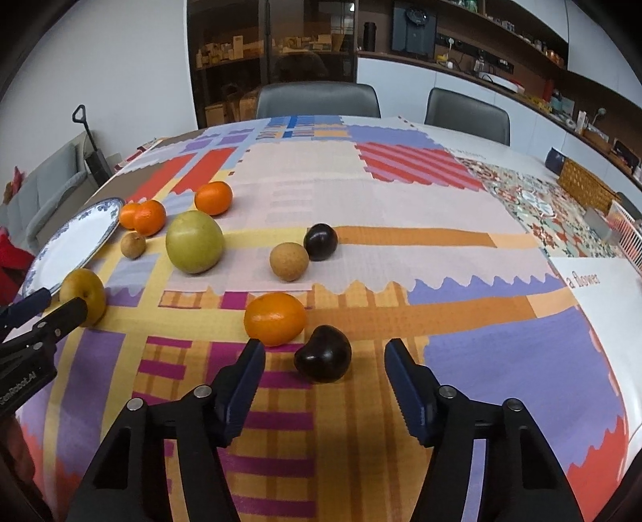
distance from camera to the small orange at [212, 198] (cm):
21.2
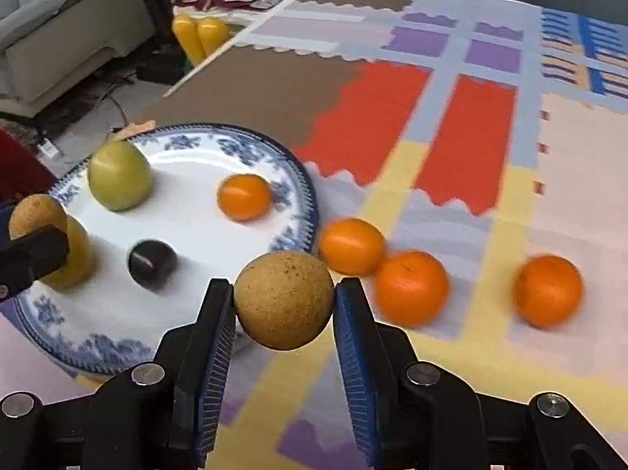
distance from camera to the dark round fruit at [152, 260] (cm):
24.3
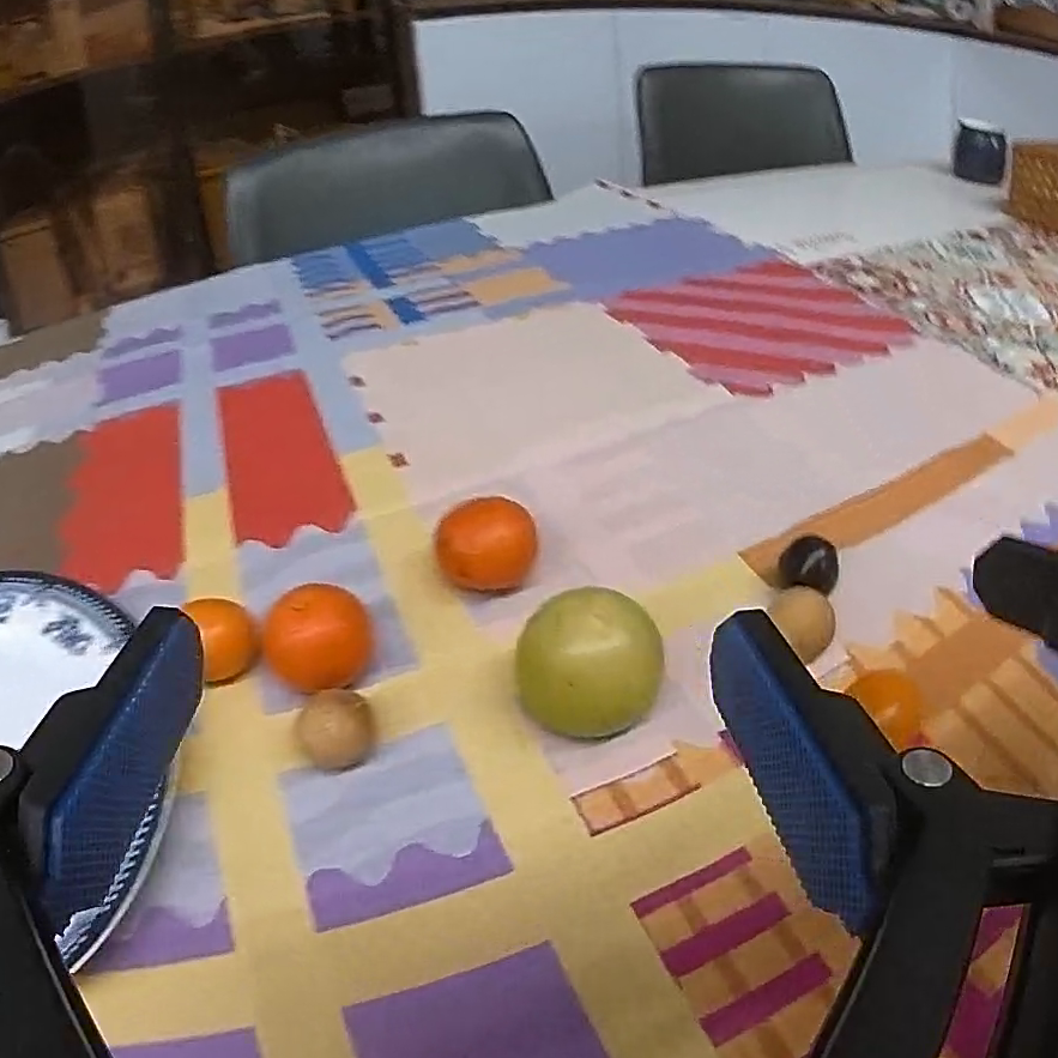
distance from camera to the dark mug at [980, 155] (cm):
80.2
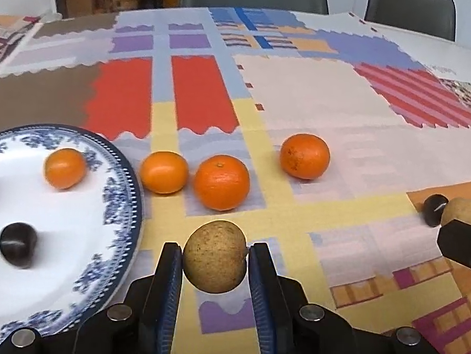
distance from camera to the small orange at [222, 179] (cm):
21.7
